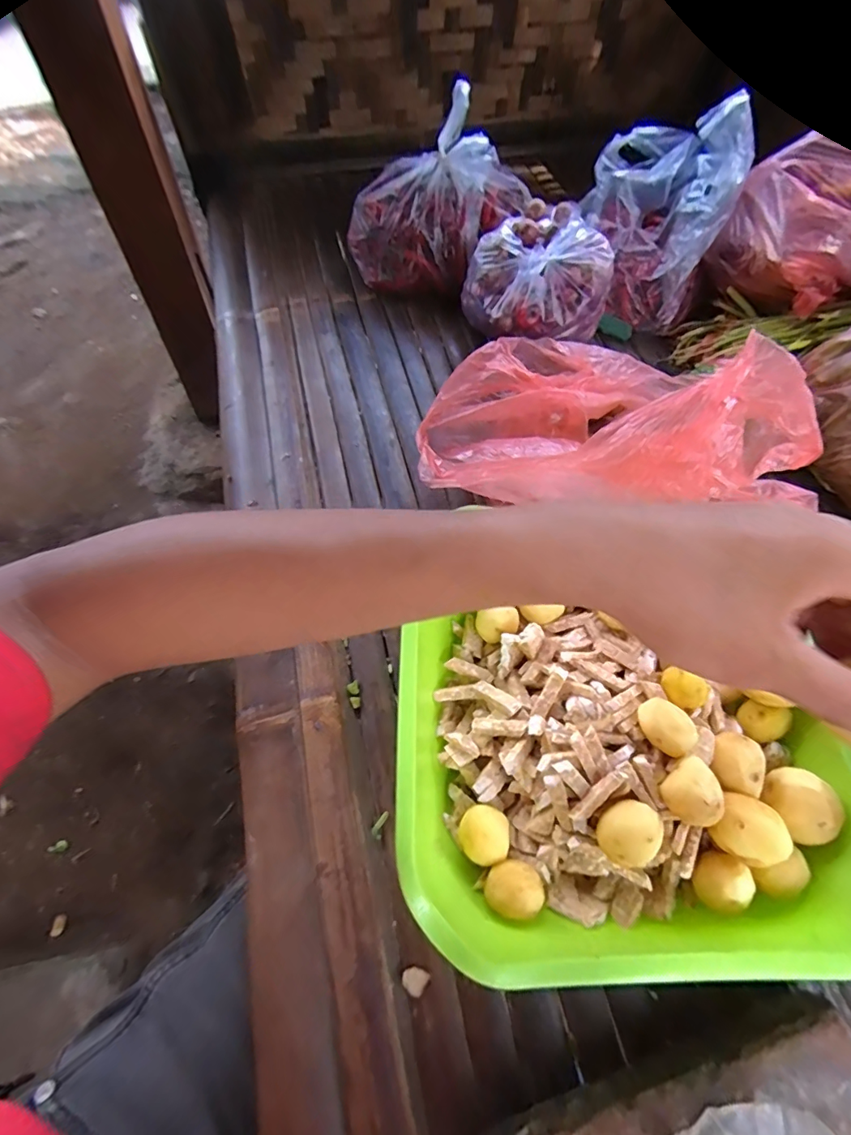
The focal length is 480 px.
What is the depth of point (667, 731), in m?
0.280
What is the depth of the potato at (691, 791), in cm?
26.9
